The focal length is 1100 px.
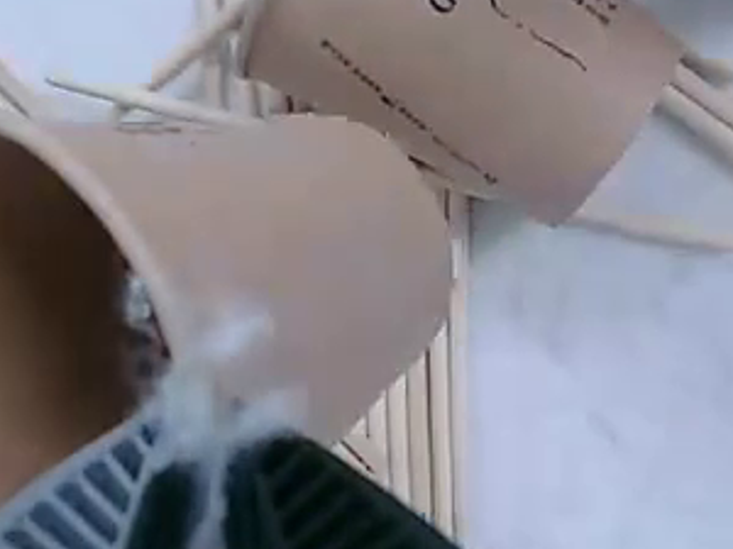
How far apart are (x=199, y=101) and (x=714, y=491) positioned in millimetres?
176

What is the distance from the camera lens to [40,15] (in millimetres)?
334

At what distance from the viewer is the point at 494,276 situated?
30.2 cm

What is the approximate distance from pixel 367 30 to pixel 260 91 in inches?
3.29

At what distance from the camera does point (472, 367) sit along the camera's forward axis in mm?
304

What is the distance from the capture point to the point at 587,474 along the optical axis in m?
0.297

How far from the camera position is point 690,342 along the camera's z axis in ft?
0.954

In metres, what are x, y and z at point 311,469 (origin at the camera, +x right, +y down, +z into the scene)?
(-0.006, 0.022, 0.123)

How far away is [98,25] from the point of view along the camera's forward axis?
33.0 cm

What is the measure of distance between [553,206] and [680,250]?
0.181ft

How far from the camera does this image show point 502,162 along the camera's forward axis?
0.247 metres

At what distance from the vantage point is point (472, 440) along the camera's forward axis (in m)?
0.304

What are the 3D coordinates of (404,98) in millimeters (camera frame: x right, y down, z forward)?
(8, -39, 244)

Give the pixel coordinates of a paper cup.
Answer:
[223, 228]

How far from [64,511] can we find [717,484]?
0.220 metres
